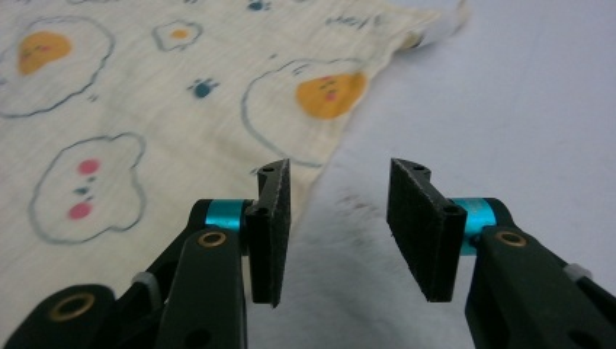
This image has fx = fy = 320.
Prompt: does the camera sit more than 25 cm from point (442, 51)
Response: Nope.

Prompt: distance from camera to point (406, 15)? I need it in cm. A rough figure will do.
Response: 20 cm.

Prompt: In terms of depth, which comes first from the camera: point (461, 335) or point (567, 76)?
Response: Point (461, 335).

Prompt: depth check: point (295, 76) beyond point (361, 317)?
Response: Yep.

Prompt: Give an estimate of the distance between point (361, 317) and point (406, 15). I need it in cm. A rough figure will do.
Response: 18 cm.

